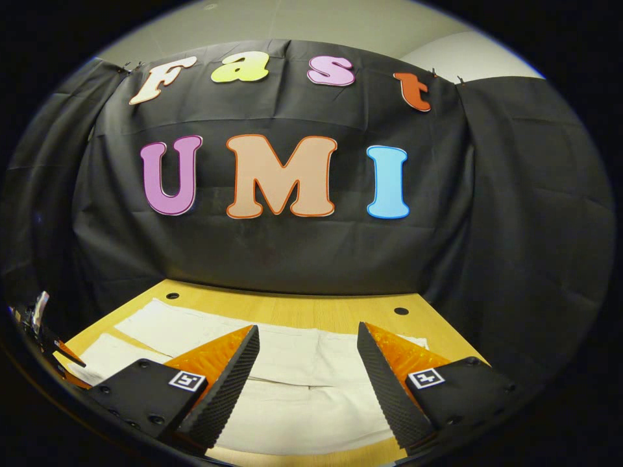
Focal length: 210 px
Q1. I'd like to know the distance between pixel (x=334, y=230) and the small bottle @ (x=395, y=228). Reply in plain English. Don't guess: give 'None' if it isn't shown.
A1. None

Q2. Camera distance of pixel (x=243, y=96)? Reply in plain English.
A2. Looks like 510 mm.

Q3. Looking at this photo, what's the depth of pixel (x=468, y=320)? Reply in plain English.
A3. Roughly 621 mm from the viewpoint.

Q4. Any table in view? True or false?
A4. true

